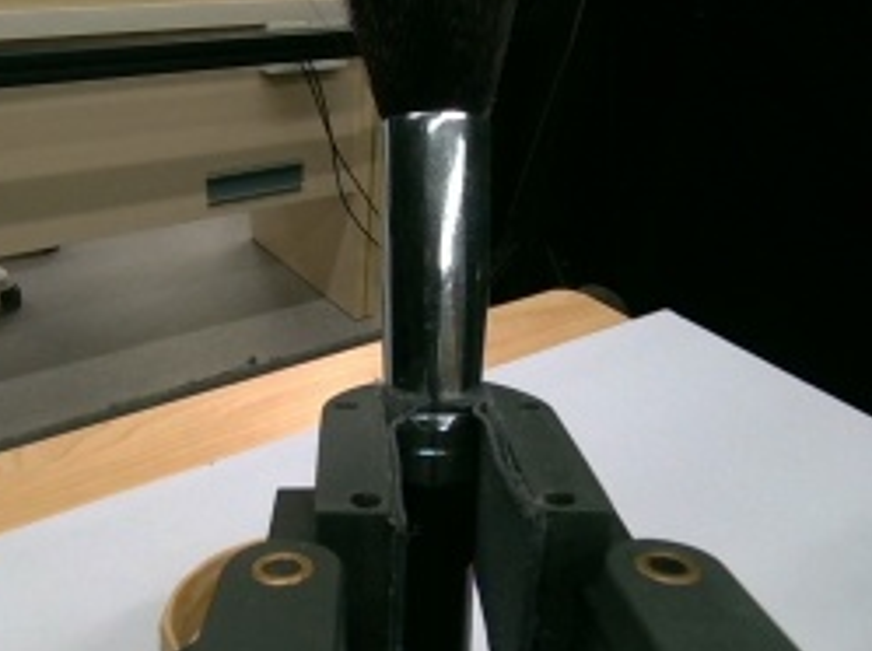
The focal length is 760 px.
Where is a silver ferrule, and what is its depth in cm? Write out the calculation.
Position in the image: (432, 138)
Edge pixels: (437, 113), (437, 404)
Size in the image = 404 − 113 = 291 px
Real size ≈ 3.1 cm
Depth = focal length × real size / size in the image = 760 × 3.1 / 291 = 8.1 cm
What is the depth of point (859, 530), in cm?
41.1
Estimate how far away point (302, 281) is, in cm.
201.9
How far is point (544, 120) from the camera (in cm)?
136.6
